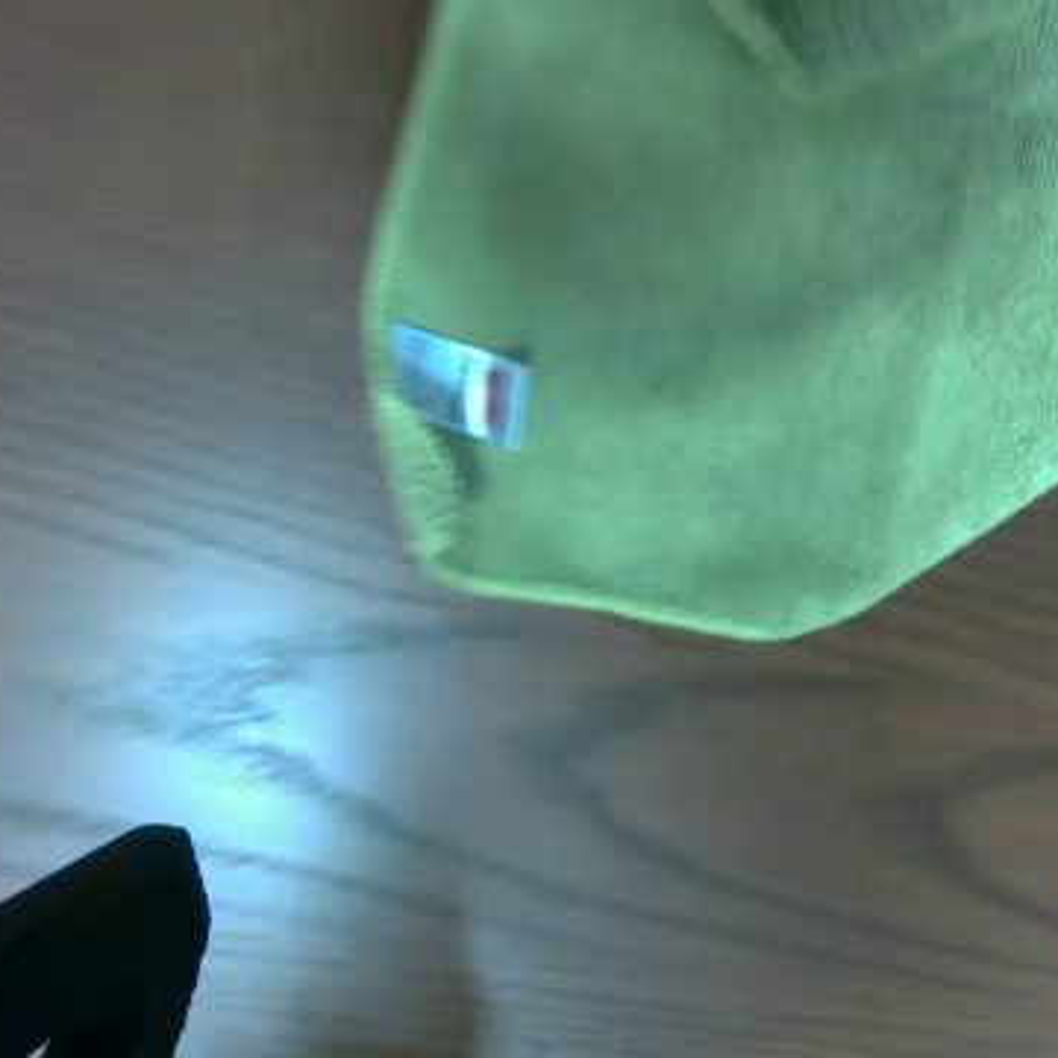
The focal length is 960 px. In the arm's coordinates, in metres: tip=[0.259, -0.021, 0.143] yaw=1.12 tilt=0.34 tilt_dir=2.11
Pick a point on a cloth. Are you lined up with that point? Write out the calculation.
Cloth: at (865, 239)
Where the gripper would land: (503, 555)
Gap right in the picture ≈ 0.094 m
Gap up in the picture ≈ 0.082 m
Picture right, in the arm's axes = (cos(yaw), sin(yaw)) = (cos(1.12), sin(1.12)) = (0.436, 0.900)
Picture up, in the arm's axes = (-sin(yaw), cos(yaw)) = (-0.900, 0.436)
Move = gap right · picture right + gap up · picture up = 0.094 · (0.436, 0.900) + 0.082 · (-0.900, 0.436) = (-0.033, 0.120) m
New position = tip + move = (0.259, -0.021) + (-0.033, 0.120) = (0.226, 0.099) m
Length of the move = √((-0.033)² + 0.120²) = 0.124 m
Lined up (within 0.02 m)? 0.124 ≥ 0.02, so no
